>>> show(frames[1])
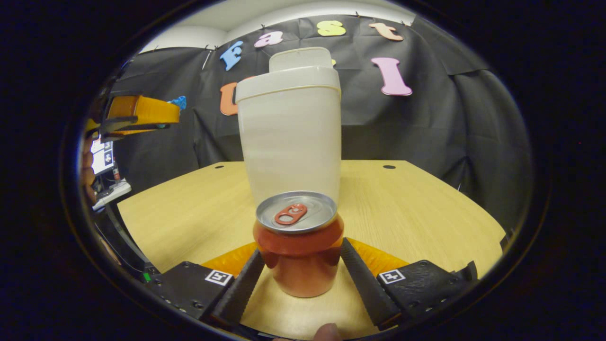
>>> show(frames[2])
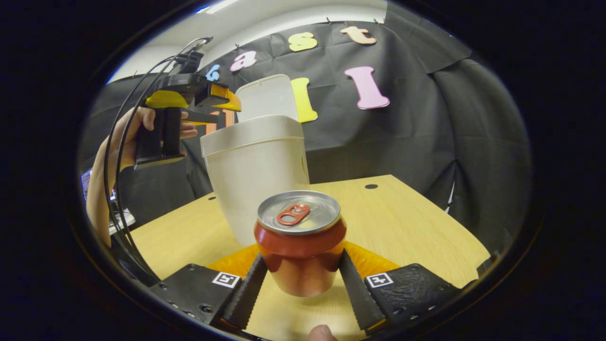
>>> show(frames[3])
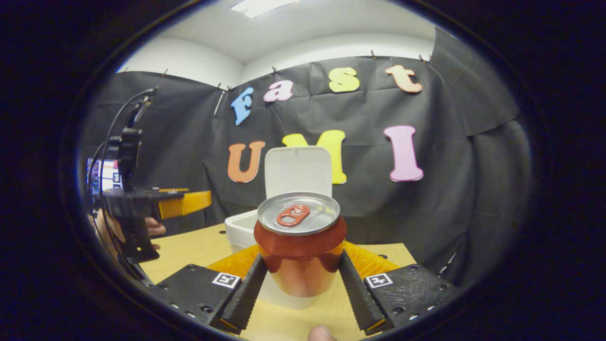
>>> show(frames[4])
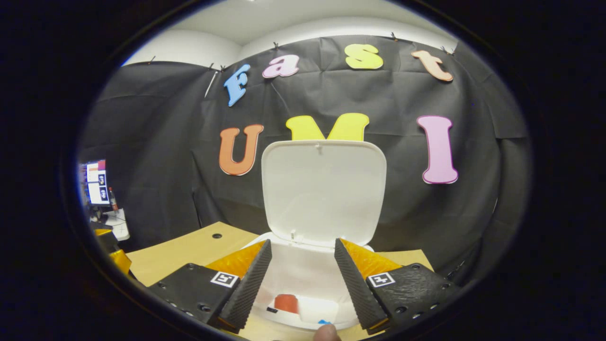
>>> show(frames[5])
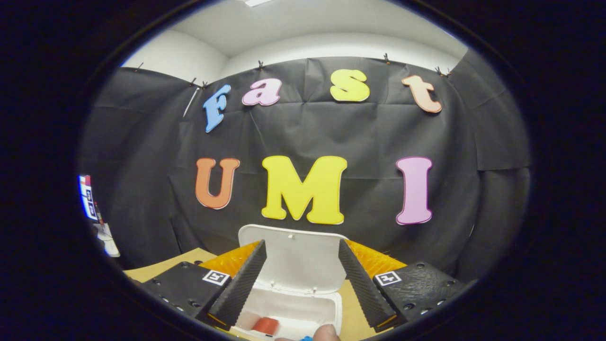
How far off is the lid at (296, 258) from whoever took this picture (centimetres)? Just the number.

21.7

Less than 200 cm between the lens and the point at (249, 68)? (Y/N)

Y

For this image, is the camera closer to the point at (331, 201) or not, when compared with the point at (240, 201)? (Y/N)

Y

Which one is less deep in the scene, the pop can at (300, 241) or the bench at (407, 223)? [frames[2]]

pop can

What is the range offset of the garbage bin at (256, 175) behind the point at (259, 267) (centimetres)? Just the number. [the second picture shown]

15.7

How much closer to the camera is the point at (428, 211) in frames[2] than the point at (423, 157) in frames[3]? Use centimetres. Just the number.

24.9

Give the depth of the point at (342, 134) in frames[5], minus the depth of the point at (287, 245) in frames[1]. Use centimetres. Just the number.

49.2

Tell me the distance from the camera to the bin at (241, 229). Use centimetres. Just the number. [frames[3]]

22.8

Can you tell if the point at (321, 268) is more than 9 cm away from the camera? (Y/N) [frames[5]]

Y

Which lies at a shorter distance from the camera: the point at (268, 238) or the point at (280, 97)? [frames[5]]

point at (268, 238)

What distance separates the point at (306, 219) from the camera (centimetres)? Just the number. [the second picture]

9.2

